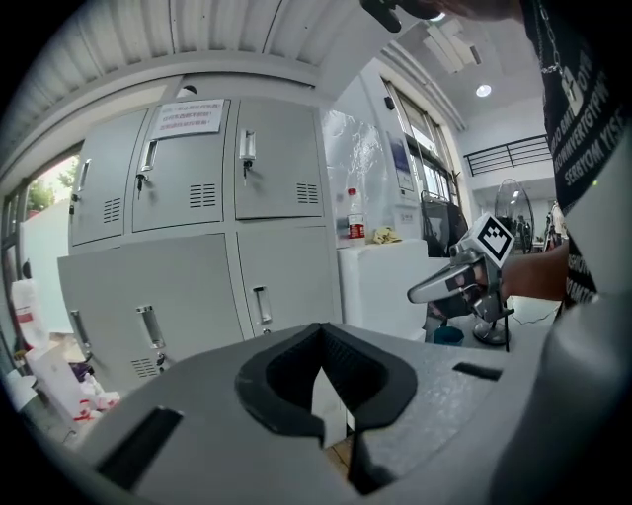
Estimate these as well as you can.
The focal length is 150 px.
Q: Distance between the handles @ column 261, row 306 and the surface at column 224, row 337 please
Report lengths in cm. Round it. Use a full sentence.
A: The handles @ column 261, row 306 and the surface at column 224, row 337 sit about 14 centimeters from each other.
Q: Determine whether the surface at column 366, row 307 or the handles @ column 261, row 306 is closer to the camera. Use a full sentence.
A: Of the surface at column 366, row 307 and the handles @ column 261, row 306, the one in front from the camera's view is the handles @ column 261, row 306.
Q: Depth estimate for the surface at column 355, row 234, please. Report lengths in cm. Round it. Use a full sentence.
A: The surface at column 355, row 234 appears at a camera distance of 54 centimeters.
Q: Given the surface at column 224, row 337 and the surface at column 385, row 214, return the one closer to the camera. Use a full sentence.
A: Depth-wise, of the surface at column 224, row 337 and the surface at column 385, row 214, the nearer is the surface at column 224, row 337.
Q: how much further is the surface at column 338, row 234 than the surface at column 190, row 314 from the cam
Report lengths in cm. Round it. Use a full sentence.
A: The depth of the surface at column 338, row 234 minus the depth of the surface at column 190, row 314 comes out to 29 centimeters.
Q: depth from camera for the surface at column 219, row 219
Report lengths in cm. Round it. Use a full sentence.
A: The surface at column 219, row 219 has a depth from the camera of 34 centimeters.
